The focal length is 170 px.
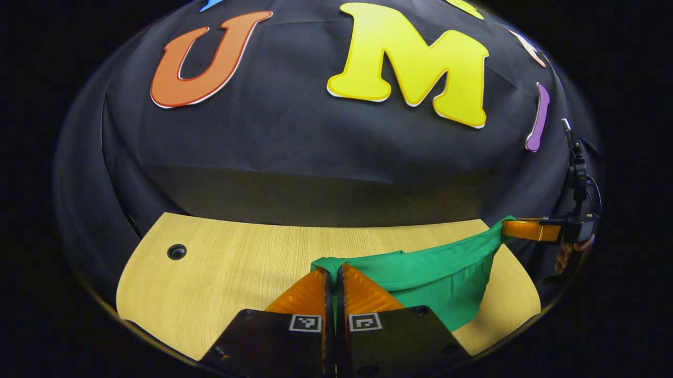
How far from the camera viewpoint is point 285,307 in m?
0.077

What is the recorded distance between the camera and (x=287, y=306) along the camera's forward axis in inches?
3.08

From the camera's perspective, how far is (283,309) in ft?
0.246

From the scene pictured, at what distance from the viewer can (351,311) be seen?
76 millimetres

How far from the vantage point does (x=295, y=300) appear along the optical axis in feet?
0.282
